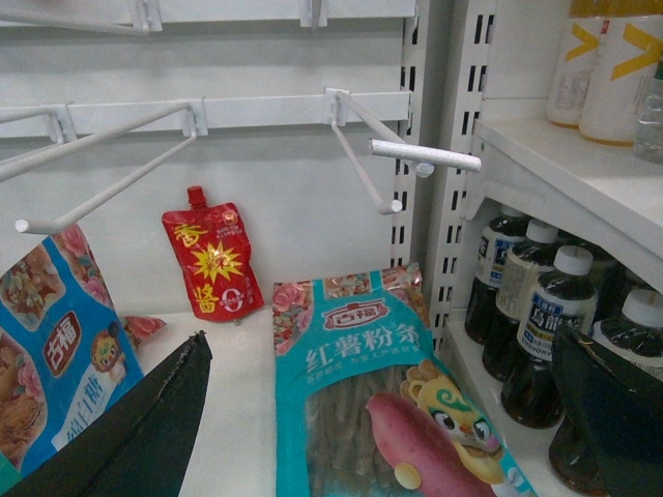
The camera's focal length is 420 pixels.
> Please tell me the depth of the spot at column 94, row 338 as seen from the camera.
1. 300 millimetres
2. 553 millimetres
1
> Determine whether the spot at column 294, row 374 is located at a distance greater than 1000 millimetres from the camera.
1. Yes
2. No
2
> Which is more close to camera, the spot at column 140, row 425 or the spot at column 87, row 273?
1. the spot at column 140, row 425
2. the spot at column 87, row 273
1
